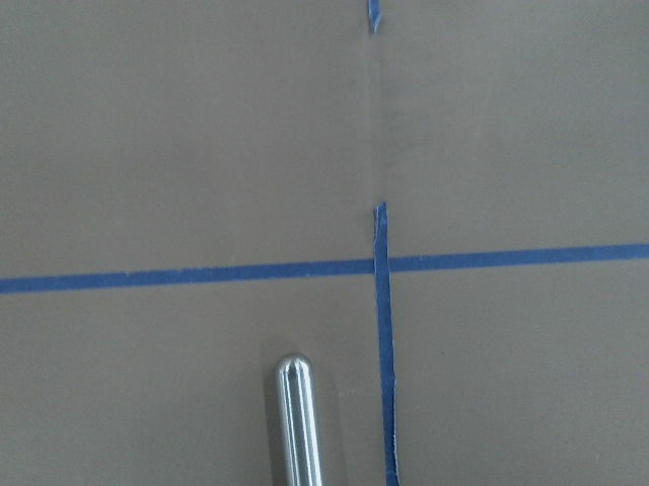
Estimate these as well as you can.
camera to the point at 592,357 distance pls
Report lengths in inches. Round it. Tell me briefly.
Looking through the camera, the point at 592,357 is about 12 in away.
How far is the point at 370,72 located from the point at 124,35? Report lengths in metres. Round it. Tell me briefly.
The distance separating the point at 370,72 and the point at 124,35 is roughly 0.16 m.
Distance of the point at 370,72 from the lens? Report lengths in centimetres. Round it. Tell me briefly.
The distance from the camera to the point at 370,72 is 30 cm.
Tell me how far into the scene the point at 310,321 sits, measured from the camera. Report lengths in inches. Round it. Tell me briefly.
From where the picture was taken, the point at 310,321 is about 12 in away.
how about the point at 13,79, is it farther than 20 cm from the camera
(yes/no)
Yes.
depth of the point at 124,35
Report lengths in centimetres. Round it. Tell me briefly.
The point at 124,35 sits 30 cm from the camera.
